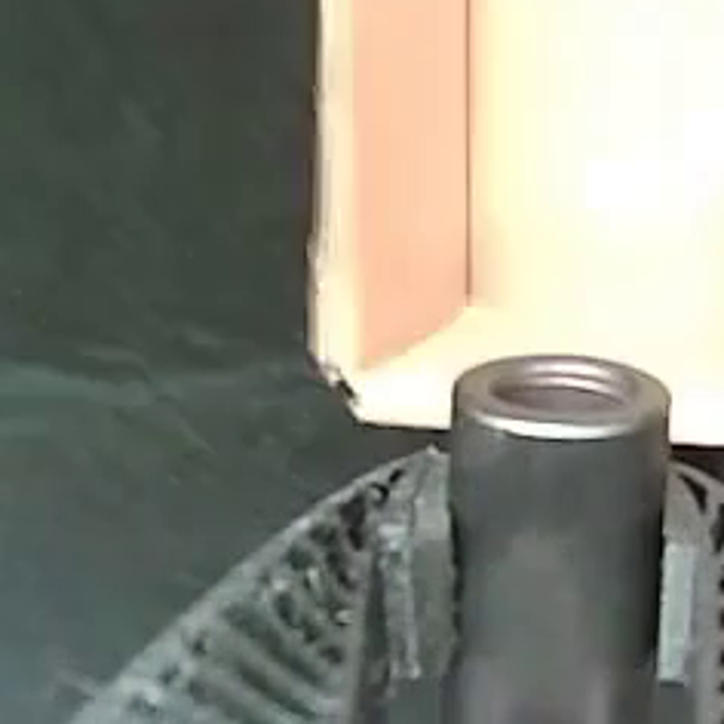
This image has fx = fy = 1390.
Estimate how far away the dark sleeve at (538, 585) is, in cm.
12.6
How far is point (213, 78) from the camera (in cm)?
25.2
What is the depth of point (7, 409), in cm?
27.4
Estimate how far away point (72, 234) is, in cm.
26.4
